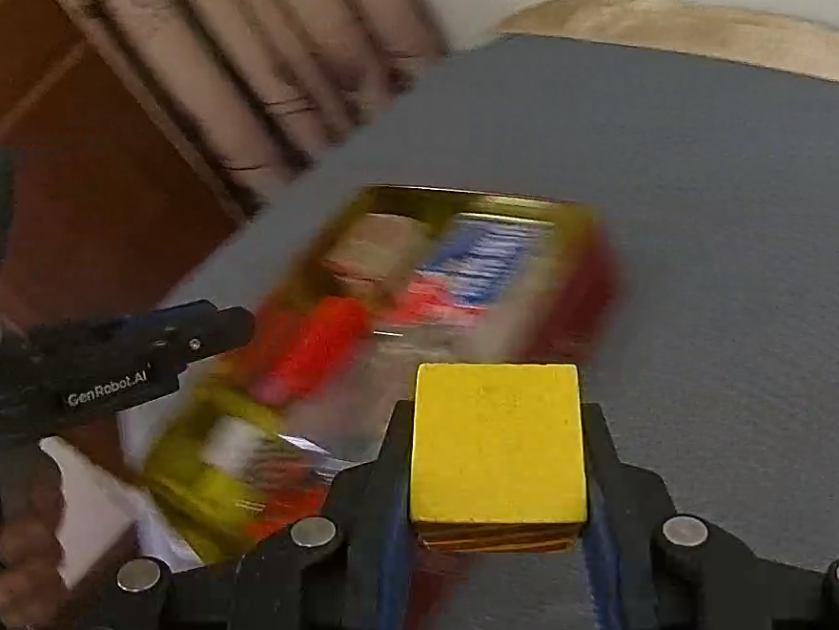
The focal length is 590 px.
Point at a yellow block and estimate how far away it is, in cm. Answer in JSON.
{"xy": [497, 451], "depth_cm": 9.6}
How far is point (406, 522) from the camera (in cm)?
8.7
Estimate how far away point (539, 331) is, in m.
0.24
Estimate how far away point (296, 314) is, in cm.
33.6
